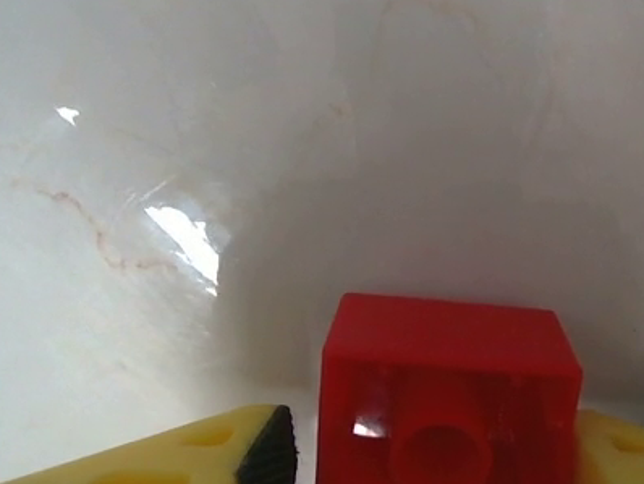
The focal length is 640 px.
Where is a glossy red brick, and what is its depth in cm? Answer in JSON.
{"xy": [450, 399], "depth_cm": 7.9}
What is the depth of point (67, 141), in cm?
9.4
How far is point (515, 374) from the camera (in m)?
0.08
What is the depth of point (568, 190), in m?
0.09
